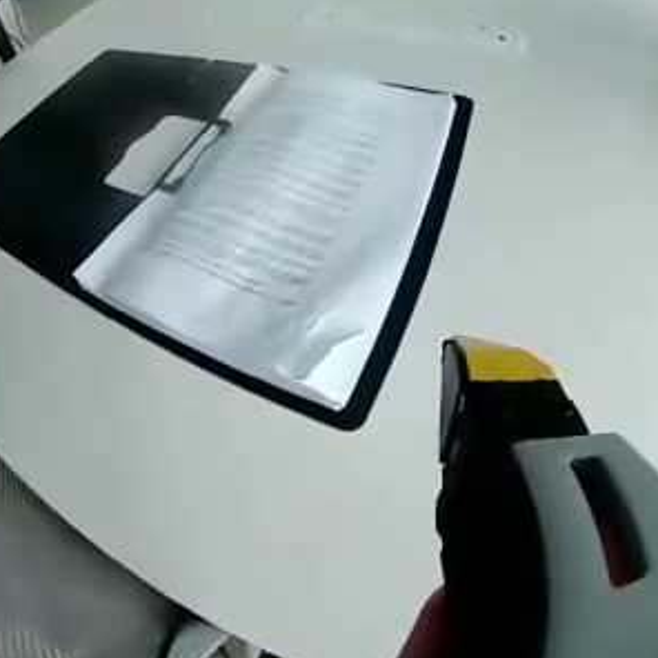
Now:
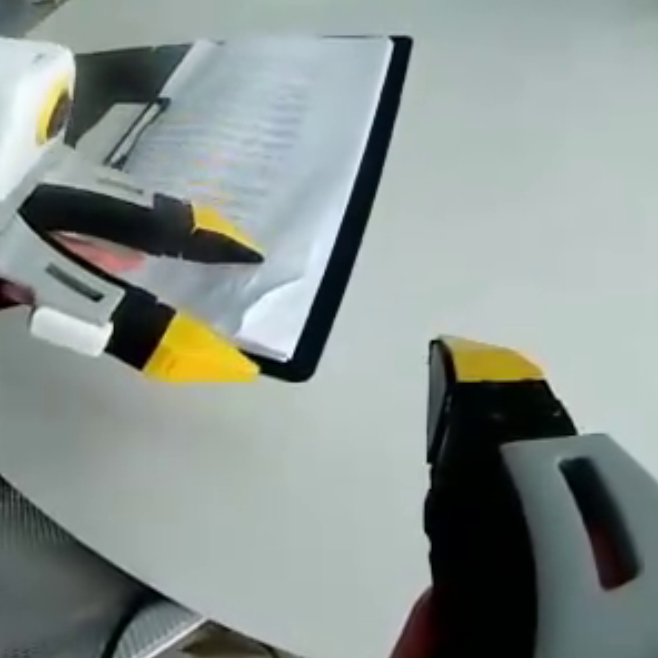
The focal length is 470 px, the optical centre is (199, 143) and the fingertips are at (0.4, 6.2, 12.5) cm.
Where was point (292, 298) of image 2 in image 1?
[351, 352]
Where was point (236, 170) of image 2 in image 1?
[301, 212]
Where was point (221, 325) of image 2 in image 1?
[283, 368]
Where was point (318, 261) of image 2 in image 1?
[377, 317]
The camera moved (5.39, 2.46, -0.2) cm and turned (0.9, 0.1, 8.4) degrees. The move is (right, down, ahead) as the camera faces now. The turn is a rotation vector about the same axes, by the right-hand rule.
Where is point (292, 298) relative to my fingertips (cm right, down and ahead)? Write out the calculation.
In image 1: (351, 352)
Lens distortion: too large to triangulate
Estimated depth ≈ 24.2 cm
Right of the camera ≈ 5.0 cm
Down from the camera ≈ 8.5 cm
Offset = (right, down, depth) - fingertips = (5.0, 8.5, 24.2) - (0.4, 6.2, 12.5) = (4.6, 2.3, 11.7) cm
Would closing now pinch that exact spot? no
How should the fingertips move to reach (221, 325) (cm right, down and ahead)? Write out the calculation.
In image 1: (283, 368)
Lens distortion: too large to triangulate
Estimated depth ≈ 23.9 cm
Right of the camera ≈ 1.1 cm
Down from the camera ≈ 9.8 cm
Offset = (right, down, depth) - fingertips = (1.1, 9.8, 23.9) - (0.4, 6.2, 12.5) = (0.7, 3.6, 11.4) cm
Would closing now pinch that exact spot? no
